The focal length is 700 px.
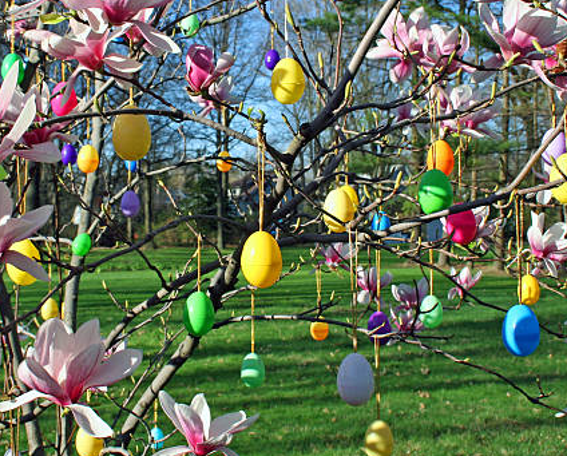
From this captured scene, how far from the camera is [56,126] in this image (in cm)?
101

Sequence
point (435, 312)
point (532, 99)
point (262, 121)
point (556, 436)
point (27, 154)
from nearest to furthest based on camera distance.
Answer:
point (27, 154) < point (262, 121) < point (435, 312) < point (556, 436) < point (532, 99)

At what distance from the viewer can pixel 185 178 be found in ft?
82.7

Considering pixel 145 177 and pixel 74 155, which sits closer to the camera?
pixel 145 177

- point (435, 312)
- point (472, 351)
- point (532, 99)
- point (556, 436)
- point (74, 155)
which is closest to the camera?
point (435, 312)

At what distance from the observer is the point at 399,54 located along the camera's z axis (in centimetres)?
152

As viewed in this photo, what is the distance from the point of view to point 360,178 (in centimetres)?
154

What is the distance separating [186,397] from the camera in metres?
5.11

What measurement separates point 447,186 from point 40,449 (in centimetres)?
108

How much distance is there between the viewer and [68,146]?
2.72 metres

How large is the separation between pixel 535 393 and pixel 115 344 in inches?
185

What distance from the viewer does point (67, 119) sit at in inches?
36.1

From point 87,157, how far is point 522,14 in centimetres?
111

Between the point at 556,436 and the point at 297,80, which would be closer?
the point at 297,80

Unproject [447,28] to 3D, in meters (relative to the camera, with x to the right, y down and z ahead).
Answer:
(0.35, -0.43, 1.51)

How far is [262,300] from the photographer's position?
1004cm

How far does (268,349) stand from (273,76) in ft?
19.7

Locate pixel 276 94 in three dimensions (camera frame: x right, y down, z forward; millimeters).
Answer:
(-14, -246, 1282)

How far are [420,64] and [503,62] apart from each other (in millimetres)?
229

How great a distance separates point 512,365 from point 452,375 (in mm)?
622

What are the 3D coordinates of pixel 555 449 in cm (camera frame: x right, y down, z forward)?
(166, 136, 437)

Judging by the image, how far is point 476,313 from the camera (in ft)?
31.6

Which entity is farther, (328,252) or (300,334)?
(300,334)
